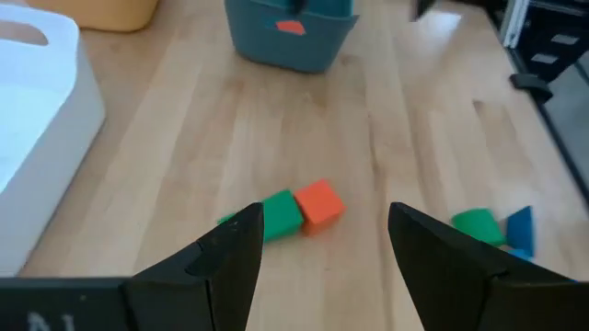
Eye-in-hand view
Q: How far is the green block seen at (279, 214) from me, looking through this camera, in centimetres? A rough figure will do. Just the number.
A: 23
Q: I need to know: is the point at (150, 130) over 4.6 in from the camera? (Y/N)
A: Y
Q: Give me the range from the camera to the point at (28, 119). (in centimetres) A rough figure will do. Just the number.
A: 26
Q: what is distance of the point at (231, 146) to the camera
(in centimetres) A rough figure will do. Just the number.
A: 28
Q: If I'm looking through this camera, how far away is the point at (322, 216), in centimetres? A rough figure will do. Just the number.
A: 22
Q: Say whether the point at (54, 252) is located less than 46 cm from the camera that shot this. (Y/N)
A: Y
